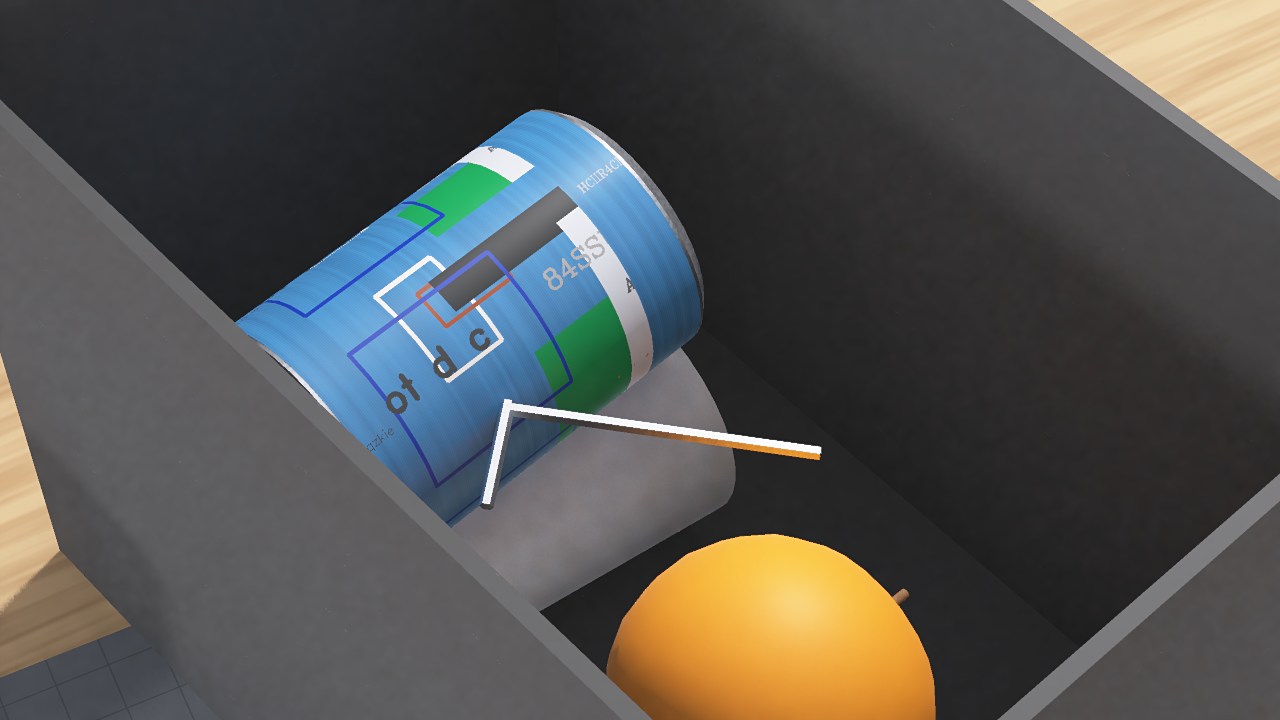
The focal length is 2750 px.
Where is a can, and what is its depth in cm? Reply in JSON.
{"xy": [491, 306], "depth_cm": 67.3}
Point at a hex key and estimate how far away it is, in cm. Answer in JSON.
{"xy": [620, 425], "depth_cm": 66.8}
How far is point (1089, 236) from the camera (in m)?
0.672
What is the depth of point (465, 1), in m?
0.780
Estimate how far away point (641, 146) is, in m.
0.823
